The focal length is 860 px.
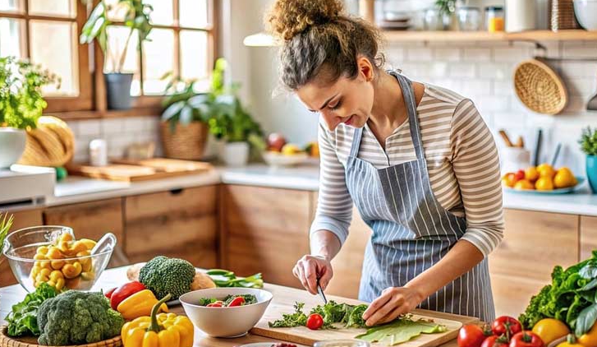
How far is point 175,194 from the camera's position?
4622 mm

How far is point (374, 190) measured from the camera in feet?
8.82

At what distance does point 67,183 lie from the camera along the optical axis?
435 cm

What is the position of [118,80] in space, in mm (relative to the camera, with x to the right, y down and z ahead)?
(-1025, -531, 4904)

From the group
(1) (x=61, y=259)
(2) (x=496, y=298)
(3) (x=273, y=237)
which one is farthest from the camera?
(3) (x=273, y=237)

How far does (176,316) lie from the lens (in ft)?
6.90

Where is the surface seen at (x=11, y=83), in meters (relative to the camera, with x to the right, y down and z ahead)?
(-1.17, -0.37, 3.52)

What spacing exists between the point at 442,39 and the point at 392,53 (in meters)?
0.53

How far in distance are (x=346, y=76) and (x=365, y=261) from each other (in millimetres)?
888

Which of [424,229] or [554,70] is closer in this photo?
[424,229]

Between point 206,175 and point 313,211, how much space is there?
68cm

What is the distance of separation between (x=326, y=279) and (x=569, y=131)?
248cm

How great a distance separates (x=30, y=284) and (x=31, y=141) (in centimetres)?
204

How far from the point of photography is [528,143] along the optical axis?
15.1 ft

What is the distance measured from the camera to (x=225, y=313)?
2127mm

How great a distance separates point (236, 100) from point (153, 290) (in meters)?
2.92

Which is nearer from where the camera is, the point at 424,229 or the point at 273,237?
the point at 424,229

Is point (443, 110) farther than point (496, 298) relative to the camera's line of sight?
No

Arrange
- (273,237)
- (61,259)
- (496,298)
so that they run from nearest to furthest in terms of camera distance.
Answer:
(61,259)
(496,298)
(273,237)

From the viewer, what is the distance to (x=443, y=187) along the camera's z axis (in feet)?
8.39

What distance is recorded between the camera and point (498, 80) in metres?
4.68

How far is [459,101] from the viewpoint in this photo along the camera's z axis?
8.14 feet

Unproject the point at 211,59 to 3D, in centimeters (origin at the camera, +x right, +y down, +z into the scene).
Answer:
(-57, -74, 559)
